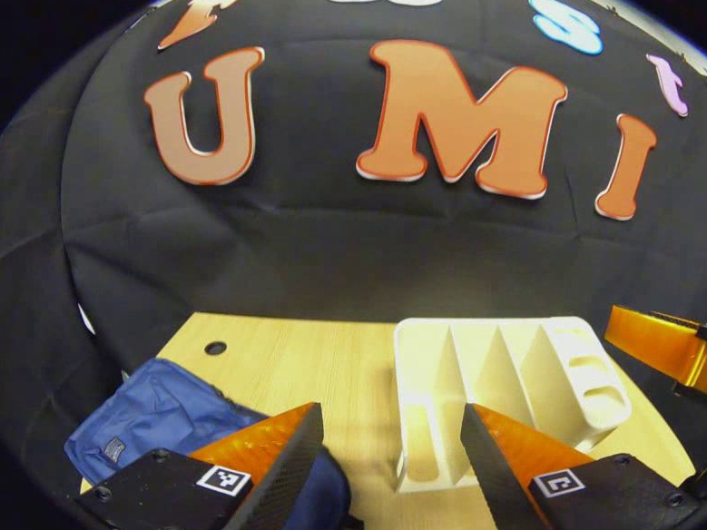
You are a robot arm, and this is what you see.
- How far into the scene is the blue schoolbag at (171, 415), counting from the camera?
- 30.9 cm.
- Tell me how far into the scene the light wooden table at (317, 359) sits, measured from the camera.
- Roughly 57.9 cm.
- point (567, 239) further than 130 cm from cam
- Nope
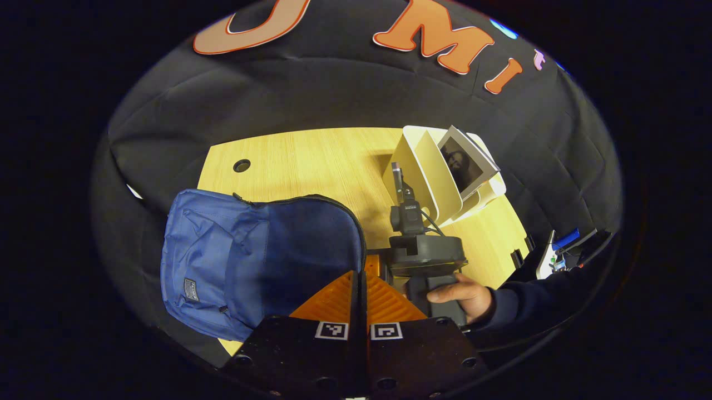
- How far into the scene is the light wooden table at (311, 161), counting from the camera?
- 50.5 cm.
- Tell me how far into the scene point (352, 80) sits, measured from the camera.
- Roughly 38.7 cm.
- point (258, 178) further than 100 cm from cam
- Nope
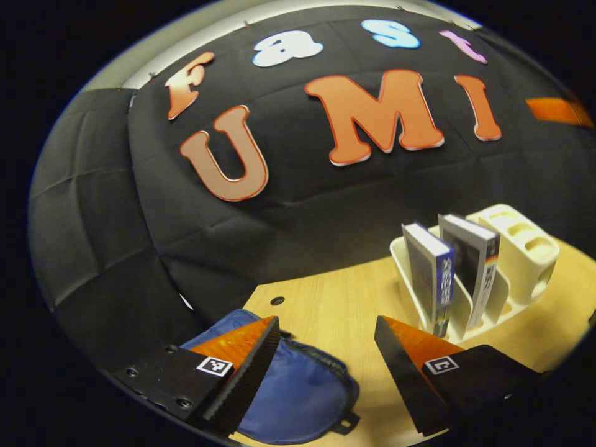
- How far into the scene is the pale wooden bench at (325, 310), counting from the camera?
- 47.0 cm.
- Tell me how far into the scene point (262, 185) sits, measured from the camera.
- Roughly 59.7 cm.
- point (280, 264) further than 100 cm from cam
- Nope
